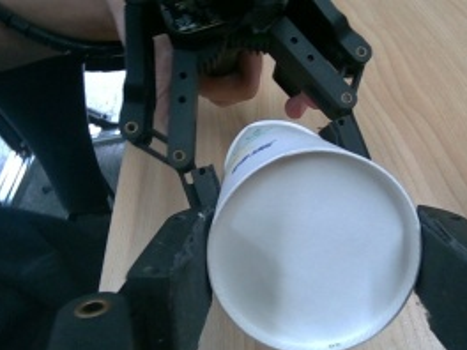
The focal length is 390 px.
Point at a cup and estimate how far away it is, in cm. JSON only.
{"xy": [313, 244], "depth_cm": 9.0}
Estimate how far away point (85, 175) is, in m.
0.442
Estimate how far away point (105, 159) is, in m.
1.133
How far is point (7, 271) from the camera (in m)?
0.275
